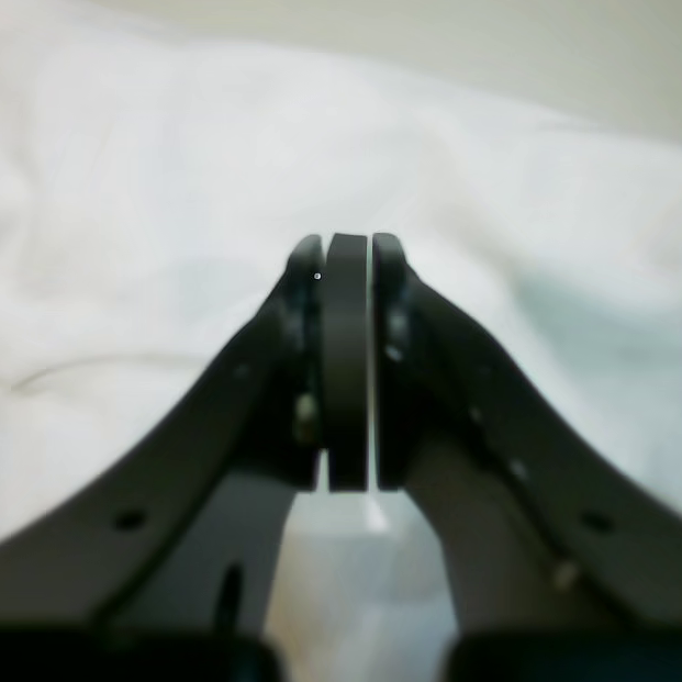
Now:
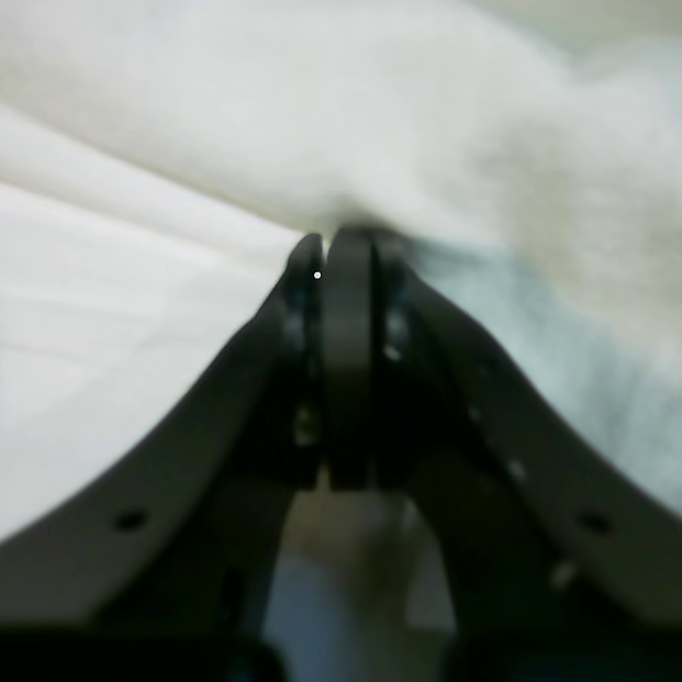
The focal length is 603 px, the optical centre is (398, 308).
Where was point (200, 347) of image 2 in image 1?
hidden
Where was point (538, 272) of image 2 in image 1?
out of view
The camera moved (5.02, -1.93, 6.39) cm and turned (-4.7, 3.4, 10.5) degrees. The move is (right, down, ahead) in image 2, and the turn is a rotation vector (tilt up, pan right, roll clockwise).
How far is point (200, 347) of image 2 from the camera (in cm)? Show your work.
In image 1: hidden, so can't triangulate
Depth by eye: about 13.3 cm
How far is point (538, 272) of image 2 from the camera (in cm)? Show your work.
In image 1: out of view, so can't triangulate
Depth by eye: about 12.8 cm
